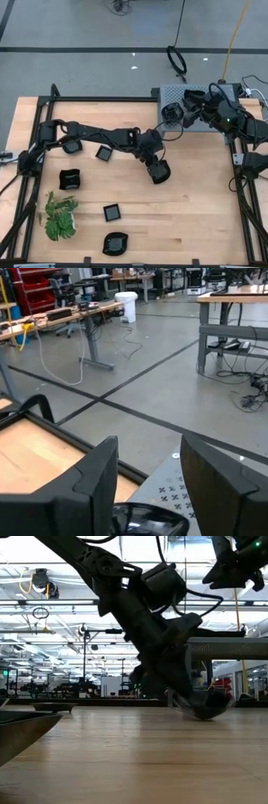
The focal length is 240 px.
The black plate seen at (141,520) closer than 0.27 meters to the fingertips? yes
